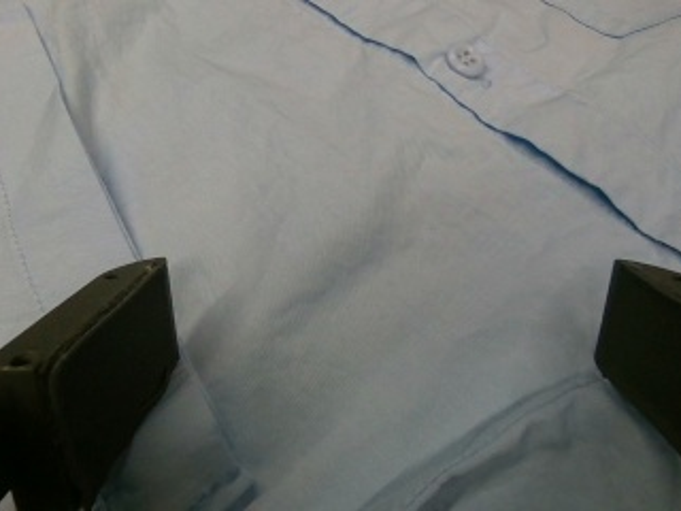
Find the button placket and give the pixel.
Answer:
(469, 60)

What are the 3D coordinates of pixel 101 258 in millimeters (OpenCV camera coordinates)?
(-65, 1, 125)

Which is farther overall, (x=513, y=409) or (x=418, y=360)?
(x=418, y=360)

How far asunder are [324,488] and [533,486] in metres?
0.05

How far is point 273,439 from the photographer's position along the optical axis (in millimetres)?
107

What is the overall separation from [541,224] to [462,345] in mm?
53

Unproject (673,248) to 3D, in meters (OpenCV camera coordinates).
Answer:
(0.104, -0.002, 0.141)

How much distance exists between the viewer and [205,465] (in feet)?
0.31

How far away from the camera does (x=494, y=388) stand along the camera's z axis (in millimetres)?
103

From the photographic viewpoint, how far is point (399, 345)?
0.13 meters

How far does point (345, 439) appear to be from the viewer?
114mm

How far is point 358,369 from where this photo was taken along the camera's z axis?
12.6 cm

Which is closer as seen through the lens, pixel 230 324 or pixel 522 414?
pixel 522 414

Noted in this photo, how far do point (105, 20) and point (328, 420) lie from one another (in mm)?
172

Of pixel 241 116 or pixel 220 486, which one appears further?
pixel 241 116

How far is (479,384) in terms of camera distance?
0.343 ft

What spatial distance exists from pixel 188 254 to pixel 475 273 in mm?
87

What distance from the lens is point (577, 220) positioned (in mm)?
149
